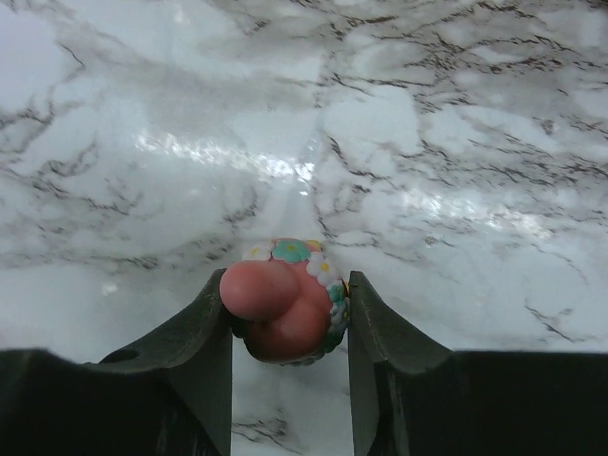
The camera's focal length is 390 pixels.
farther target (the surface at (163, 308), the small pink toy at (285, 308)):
surface at (163, 308)
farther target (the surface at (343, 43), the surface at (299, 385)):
surface at (343, 43)
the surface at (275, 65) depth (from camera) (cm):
17.4
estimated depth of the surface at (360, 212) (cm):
17.2
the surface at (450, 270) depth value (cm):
16.9
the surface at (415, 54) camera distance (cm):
16.9
